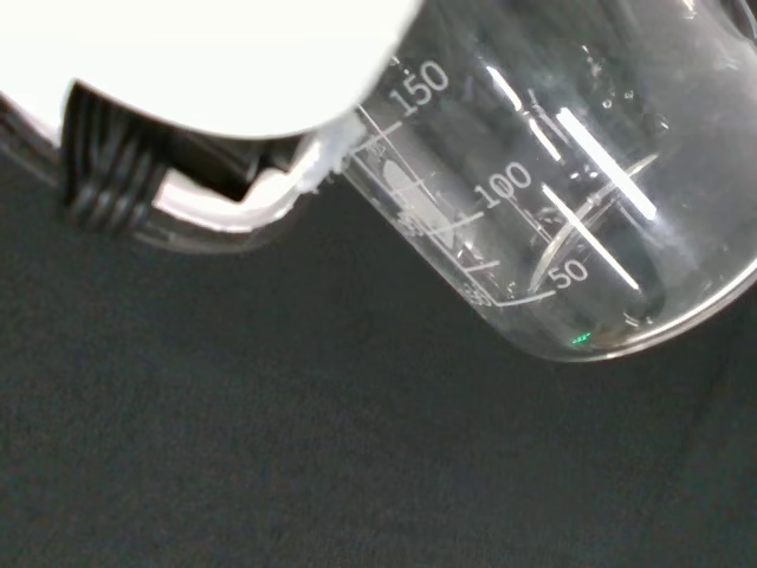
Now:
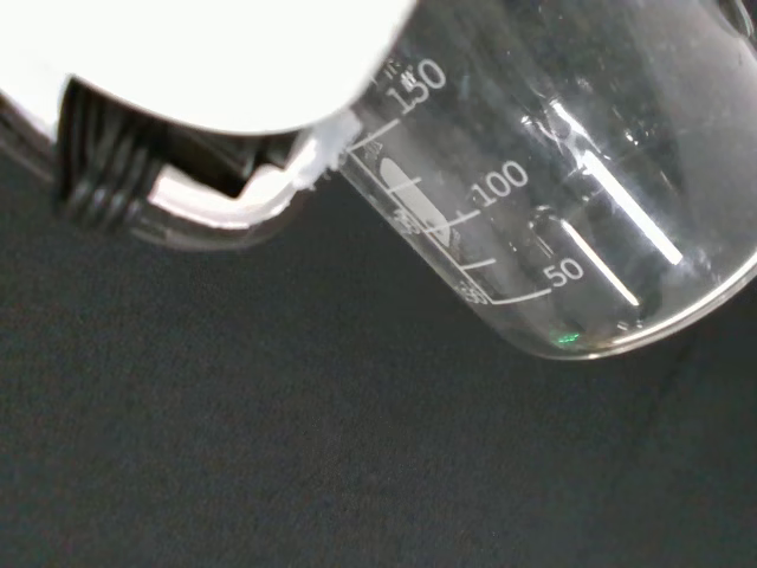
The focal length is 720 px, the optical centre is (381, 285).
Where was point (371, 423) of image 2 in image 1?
[386, 453]
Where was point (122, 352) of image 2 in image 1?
[124, 379]
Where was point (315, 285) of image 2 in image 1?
[322, 308]
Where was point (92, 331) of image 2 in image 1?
[93, 358]
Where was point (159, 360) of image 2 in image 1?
[162, 387]
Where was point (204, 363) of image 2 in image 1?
[208, 391]
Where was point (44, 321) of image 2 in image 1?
[44, 347]
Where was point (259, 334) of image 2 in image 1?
[265, 359]
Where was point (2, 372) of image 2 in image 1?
[2, 401]
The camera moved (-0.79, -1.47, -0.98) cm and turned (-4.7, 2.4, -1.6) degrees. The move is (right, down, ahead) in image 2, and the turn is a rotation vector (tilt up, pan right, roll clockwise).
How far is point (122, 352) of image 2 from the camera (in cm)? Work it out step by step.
Match in image 1: (124, 379)
Lens distortion: small
With the camera's turn undone = (124, 379) rotated by (4.7, -2.4, 1.6) degrees = (90, 313)
Shift in y = 313 − 352 = -39 px
Pixels from centre = 313 − 285 = 28 px
Depth = (focal length × move down − pixels from centre × move ahead) / shift = (720 × (-1.47) − 28 × (-0.98)) / (-39) = (-1058.4 − (-27.44)) / (-39) = -1030.96 / (-39) = 26.4 cm
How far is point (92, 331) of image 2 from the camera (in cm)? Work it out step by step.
Match in image 1: (93, 358)
Lens distortion: small
With the camera's turn undone = (93, 358) rotated by (4.7, -2.4, 1.6) degrees = (58, 291)
Shift in y = 291 − 331 = -40 px
Pixels from centre = 291 − 285 = 6 px
Depth = (focal length × move down − pixels from centre × move ahead) / shift = (720 × (-1.47) − 6 × (-0.98)) / (-40) = (-1058.4 − (-5.88)) / (-40) = -1052.52 / (-40) = 26.3 cm
